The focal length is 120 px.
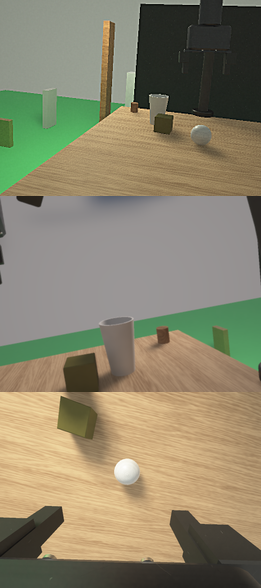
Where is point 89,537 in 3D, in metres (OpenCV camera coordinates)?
(-0.124, 0.141, 0.356)

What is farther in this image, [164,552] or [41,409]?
[164,552]

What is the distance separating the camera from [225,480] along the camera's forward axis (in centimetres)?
30.9

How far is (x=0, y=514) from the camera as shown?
12.66 inches

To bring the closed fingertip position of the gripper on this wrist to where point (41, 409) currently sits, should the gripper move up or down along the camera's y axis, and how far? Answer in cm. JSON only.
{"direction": "up", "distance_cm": 18.6}

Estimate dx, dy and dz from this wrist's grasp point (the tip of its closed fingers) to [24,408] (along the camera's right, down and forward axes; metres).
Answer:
(-0.203, -0.187, 0.137)

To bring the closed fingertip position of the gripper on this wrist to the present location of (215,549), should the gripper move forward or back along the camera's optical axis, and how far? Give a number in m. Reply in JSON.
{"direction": "back", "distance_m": 0.050}

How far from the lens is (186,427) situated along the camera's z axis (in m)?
0.264

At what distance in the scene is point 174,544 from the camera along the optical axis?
1.235ft

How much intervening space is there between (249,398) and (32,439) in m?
0.472

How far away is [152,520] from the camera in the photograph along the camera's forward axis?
1.129 feet

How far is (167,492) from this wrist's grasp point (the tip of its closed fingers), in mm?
237

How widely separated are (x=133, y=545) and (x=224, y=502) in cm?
29.0

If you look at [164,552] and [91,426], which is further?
[164,552]

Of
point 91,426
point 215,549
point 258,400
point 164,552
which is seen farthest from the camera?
point 164,552

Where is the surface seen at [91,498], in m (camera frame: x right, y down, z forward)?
(-0.104, 0.023, 0.314)

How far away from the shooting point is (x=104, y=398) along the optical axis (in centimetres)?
24.1

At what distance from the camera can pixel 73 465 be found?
0.932 ft

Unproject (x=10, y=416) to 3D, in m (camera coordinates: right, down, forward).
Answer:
(-0.248, -0.151, 0.246)

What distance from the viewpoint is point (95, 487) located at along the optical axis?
30.4 centimetres

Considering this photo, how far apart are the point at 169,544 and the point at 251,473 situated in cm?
29.4

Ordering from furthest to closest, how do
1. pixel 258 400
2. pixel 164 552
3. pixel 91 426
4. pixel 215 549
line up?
pixel 164 552 > pixel 258 400 > pixel 91 426 > pixel 215 549

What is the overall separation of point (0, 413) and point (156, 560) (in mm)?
548

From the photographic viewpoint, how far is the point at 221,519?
0.351 meters

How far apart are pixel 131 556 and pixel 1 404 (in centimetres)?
48.9

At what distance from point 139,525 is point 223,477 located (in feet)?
0.840

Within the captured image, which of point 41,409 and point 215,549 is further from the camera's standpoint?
point 41,409
